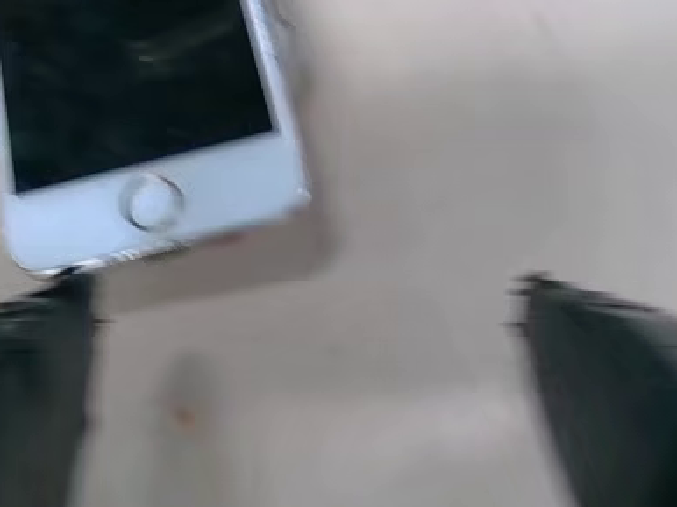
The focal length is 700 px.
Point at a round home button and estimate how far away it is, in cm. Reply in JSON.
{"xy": [151, 200], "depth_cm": 12.5}
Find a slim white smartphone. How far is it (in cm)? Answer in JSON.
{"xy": [142, 107], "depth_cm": 12.9}
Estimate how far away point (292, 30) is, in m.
0.146
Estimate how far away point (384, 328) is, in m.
0.135
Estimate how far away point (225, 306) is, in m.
0.136
